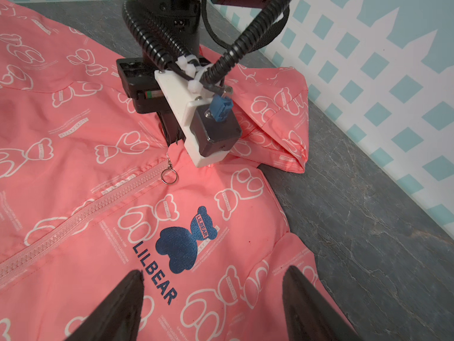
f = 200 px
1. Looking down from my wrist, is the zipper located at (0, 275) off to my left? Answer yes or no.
Yes
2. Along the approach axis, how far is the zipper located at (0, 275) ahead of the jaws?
It's 2.2 inches.
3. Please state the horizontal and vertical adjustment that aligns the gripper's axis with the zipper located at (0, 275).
You'd move 7.4 inches to the left and 2.6 inches down.
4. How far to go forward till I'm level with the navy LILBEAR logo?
Approx. 3.9 inches.
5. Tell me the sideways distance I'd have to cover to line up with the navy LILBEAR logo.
It's 1.5 inches to the left.
